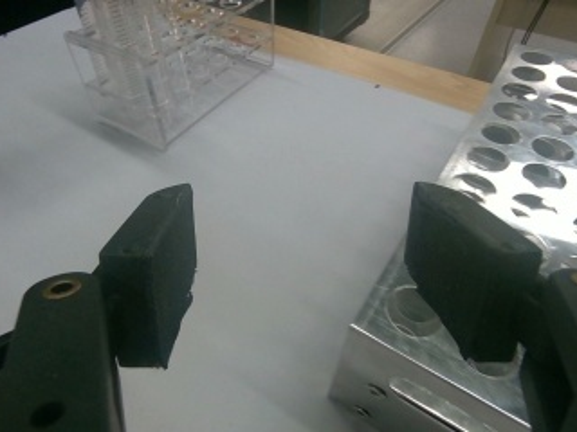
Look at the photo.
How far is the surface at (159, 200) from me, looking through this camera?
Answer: 0.091 m
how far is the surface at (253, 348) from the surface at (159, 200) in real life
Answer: 0.128 m
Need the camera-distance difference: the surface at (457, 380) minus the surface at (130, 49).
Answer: -0.141 m
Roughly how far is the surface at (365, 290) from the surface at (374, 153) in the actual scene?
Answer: 0.121 m
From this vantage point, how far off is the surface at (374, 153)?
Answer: 0.300 m
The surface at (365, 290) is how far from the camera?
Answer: 0.221 m
